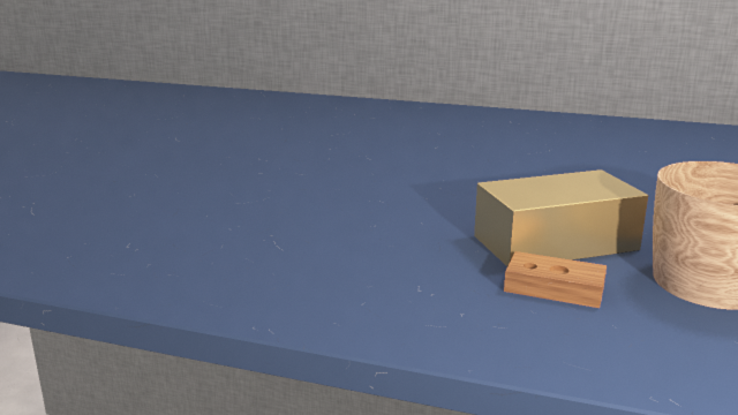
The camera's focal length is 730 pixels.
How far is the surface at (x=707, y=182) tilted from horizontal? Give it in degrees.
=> 88
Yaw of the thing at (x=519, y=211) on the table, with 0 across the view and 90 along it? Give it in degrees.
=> 17
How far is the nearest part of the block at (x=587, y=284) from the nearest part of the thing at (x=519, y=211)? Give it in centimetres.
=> 0.4
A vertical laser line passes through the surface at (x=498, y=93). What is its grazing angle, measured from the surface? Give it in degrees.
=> 0
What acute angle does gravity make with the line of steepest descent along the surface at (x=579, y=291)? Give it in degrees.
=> 0
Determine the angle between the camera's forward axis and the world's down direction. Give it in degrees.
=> 68
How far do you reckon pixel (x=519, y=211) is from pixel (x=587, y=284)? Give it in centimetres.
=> 9.1
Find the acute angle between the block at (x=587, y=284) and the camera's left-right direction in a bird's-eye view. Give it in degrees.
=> 21
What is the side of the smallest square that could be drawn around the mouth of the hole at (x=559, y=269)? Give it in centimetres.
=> 1.7
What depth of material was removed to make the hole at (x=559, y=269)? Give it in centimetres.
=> 0.4
